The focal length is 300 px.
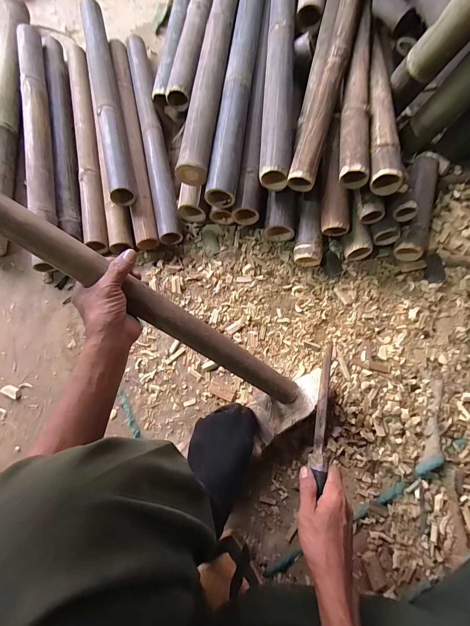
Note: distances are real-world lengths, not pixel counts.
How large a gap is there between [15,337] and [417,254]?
0.89m

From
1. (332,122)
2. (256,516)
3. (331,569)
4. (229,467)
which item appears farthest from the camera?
(332,122)

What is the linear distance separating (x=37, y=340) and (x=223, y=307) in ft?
1.37

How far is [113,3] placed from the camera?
38.02 inches

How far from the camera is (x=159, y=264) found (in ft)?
2.29

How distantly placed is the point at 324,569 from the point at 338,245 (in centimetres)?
57.4

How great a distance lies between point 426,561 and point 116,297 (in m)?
0.68

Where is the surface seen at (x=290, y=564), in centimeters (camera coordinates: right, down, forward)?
(9.9, 45.0, 53.6)

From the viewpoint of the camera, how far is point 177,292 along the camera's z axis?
67.7 centimetres

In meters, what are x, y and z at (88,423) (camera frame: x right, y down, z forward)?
(-0.177, 0.135, 0.363)

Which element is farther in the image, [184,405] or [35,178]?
[35,178]

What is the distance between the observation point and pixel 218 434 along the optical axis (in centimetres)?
52.6

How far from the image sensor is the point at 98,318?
1.244 feet

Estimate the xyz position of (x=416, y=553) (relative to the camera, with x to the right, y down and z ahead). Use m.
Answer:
(0.319, 0.422, 0.527)

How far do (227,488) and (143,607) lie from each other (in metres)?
0.36

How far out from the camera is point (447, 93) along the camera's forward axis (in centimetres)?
62.4

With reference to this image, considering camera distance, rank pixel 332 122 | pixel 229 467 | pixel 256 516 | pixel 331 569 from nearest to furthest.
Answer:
pixel 331 569 → pixel 229 467 → pixel 256 516 → pixel 332 122

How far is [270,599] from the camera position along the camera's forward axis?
15.63 inches

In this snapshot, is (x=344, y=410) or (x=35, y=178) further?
(x=35, y=178)

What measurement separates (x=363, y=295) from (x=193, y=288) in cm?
37.4

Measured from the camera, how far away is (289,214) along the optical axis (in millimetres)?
653

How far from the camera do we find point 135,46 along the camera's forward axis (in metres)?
0.84

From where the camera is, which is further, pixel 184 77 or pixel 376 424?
pixel 184 77
